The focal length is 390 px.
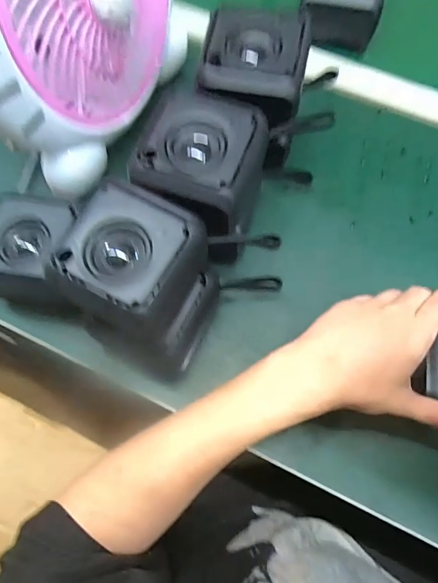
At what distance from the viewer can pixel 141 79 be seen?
15.55 inches

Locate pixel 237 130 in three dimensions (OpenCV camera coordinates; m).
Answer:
(0.013, -0.117, 0.294)

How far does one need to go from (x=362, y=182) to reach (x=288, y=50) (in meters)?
0.146

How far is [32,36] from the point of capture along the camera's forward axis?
0.938ft

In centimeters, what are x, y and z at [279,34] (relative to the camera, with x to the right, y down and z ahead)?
(4.8, -20.6, 33.0)

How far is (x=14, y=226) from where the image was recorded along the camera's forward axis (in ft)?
1.109

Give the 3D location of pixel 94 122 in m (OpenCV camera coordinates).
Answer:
(-0.115, -0.155, 0.370)

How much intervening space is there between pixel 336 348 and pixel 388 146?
0.275m

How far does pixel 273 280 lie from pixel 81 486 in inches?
8.91

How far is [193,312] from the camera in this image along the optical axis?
311 millimetres

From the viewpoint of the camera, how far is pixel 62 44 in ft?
0.998

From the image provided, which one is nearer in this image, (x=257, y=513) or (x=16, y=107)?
(x=16, y=107)

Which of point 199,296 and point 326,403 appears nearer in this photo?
point 326,403

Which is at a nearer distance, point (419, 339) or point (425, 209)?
point (419, 339)

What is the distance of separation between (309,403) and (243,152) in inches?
7.24

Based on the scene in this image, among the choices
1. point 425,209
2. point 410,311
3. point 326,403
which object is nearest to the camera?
point 326,403

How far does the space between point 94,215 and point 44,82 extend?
123 millimetres

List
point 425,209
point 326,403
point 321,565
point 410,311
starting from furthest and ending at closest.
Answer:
point 425,209 → point 321,565 → point 410,311 → point 326,403

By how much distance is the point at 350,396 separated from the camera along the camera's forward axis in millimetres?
249

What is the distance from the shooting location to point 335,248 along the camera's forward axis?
0.391m

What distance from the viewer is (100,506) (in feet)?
0.834

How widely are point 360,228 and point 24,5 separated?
12.79 inches

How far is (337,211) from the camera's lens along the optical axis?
0.399 m
